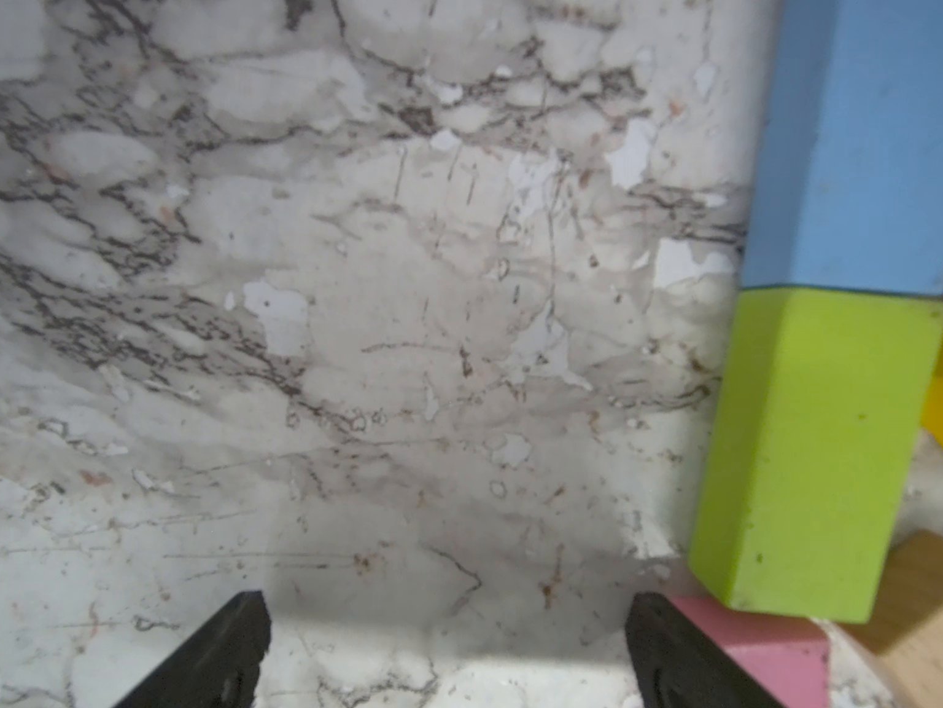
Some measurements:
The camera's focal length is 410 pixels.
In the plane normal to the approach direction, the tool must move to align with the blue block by 7.5 cm to the right and 10.0 cm up.
